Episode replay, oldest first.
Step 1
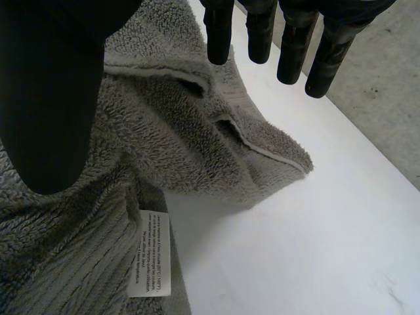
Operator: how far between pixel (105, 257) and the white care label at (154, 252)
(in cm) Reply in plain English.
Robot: Around 2.8 centimetres, point to point.
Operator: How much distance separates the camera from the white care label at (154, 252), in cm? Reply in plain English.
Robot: About 14.8 centimetres from the camera.
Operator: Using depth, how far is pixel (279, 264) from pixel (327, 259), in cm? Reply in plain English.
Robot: It's about 6.2 centimetres.
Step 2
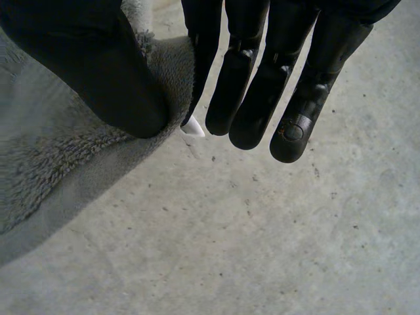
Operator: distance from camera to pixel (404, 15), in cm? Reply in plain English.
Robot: Depth: 87.6 centimetres.
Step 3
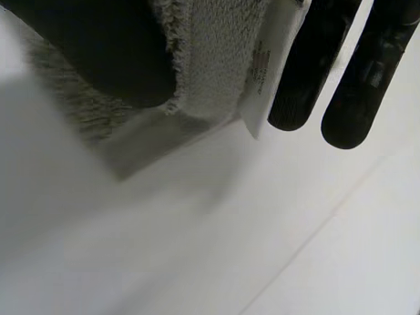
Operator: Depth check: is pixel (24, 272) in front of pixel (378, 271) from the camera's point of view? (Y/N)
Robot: Y
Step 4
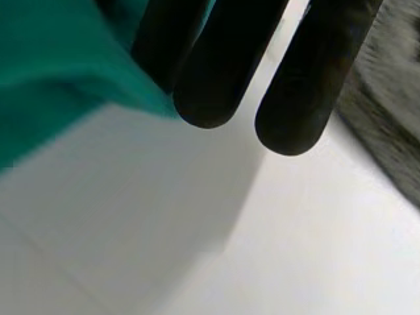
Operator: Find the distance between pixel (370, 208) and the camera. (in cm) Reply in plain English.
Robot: I'd say 19.5 centimetres.
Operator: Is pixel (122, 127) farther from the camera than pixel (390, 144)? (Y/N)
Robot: N
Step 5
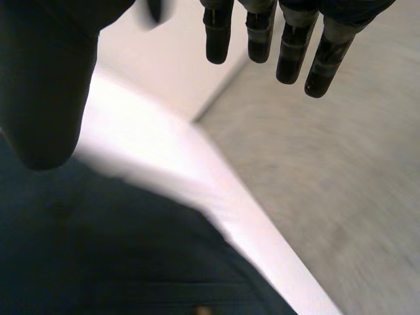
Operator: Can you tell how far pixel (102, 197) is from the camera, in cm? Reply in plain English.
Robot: The camera is 31.6 centimetres from pixel (102, 197).
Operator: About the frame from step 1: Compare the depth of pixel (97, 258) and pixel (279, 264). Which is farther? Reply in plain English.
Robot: I think pixel (279, 264).
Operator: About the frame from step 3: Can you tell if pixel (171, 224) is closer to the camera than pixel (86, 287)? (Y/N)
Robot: N
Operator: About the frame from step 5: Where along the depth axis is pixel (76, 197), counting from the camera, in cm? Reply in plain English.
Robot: Roughly 29.0 centimetres.
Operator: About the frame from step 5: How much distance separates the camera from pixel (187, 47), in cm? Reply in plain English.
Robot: About 76.4 centimetres.
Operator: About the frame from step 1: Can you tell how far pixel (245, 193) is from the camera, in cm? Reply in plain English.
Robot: About 21.7 centimetres.
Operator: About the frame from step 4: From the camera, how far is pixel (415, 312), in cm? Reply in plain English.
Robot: Roughly 17.6 centimetres from the viewpoint.
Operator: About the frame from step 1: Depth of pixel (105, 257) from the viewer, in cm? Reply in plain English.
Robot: Pixel (105, 257) sits about 12.9 centimetres away.
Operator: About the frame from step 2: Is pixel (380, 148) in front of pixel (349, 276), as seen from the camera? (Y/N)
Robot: N
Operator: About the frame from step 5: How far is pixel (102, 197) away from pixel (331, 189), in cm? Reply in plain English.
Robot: Roughly 51.0 centimetres in a straight line.
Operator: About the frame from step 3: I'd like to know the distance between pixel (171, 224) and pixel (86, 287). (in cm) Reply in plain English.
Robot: That's roughly 4.9 centimetres.
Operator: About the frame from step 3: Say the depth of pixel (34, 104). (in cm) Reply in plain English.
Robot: 16.8 centimetres from the camera.
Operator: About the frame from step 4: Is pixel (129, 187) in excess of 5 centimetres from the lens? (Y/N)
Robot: Y
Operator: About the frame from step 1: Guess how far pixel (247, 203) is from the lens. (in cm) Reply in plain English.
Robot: I'd estimate 21.9 centimetres.
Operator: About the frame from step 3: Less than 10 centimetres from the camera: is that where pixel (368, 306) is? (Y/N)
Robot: N
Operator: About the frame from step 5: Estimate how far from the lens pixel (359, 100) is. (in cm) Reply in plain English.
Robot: The camera is 61.7 centimetres from pixel (359, 100).
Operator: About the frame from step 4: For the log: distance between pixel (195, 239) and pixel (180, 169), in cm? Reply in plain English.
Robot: Looks like 2.1 centimetres.
